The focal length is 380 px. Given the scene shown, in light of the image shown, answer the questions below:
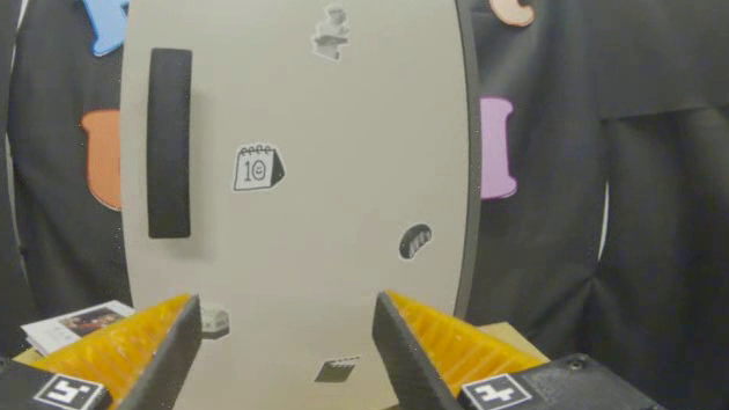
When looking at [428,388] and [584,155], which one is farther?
[584,155]

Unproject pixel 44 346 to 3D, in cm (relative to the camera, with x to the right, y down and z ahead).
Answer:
(-57.9, 34.8, 48.6)

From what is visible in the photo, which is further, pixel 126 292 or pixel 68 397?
pixel 126 292

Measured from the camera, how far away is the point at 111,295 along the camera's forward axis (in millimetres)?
886

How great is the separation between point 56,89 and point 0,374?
3.506 ft

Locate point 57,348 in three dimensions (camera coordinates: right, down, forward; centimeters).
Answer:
(-54.9, 34.4, 49.6)

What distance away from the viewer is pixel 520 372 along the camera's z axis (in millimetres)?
89

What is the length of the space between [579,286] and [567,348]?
27.6cm

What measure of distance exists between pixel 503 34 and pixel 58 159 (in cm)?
130.3

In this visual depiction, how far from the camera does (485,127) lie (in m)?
0.951

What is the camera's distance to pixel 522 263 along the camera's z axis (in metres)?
1.040

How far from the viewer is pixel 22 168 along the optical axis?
732mm

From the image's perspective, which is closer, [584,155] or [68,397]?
[68,397]

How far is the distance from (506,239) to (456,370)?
0.993 metres

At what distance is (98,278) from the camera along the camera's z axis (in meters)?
0.866

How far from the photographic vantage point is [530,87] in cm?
94.2

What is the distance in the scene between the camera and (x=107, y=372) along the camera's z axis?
0.081m

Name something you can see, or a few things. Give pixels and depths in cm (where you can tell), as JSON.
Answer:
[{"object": "booklet", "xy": [78, 326], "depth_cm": 59.1}, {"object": "dark upright handle", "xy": [169, 144]}]
